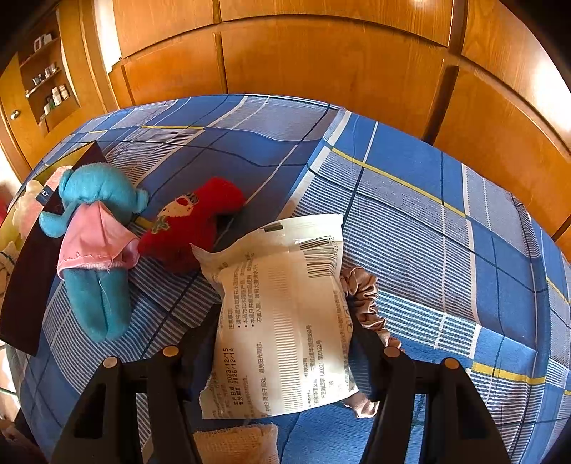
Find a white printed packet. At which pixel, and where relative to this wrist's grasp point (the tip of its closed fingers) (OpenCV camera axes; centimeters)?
(286, 311), offset (0.1, -1.0, -3.6)

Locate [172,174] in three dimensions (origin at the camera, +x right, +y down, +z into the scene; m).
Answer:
(-0.109, -0.077, 0.193)

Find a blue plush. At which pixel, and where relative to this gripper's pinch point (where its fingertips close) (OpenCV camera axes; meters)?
[96,228], offset (-0.117, -0.050, -0.027)

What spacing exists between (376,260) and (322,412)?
103 millimetres

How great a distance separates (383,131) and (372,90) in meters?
0.091

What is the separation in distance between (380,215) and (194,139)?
22.6 centimetres

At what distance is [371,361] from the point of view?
0.229ft

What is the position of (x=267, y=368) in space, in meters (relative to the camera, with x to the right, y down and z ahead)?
(-0.006, 0.050, 0.083)

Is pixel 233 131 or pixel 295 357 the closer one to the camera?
pixel 295 357

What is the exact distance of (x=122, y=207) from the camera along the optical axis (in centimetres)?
14.1

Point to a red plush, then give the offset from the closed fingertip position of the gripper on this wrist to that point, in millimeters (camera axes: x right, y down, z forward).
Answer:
(193, 221), offset (-53, -53, -8)

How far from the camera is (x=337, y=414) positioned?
9.0 centimetres

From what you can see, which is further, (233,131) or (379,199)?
(233,131)

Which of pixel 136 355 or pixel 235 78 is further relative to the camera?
pixel 235 78

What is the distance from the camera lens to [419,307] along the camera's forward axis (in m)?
0.119

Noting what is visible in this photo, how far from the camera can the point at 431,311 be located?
11.7cm

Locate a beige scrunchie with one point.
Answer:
[368, 303]

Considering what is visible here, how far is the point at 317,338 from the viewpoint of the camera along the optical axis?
8.8 centimetres

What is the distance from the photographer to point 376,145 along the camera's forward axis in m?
0.212

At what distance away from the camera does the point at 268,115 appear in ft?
0.844

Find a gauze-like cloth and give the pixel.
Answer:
(239,443)

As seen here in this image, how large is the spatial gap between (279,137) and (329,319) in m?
0.210
